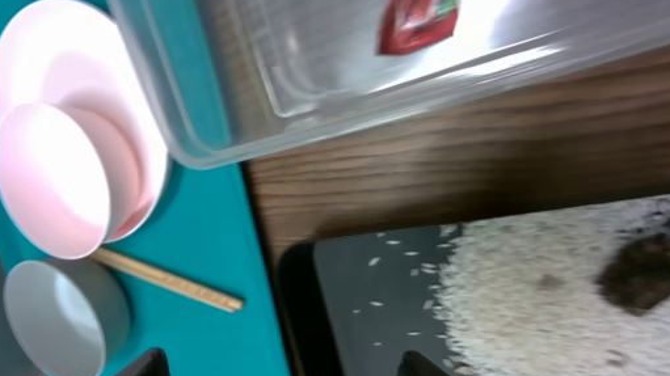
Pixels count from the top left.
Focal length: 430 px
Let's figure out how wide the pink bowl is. roughly 119 millimetres
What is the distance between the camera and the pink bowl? roughly 363 millimetres
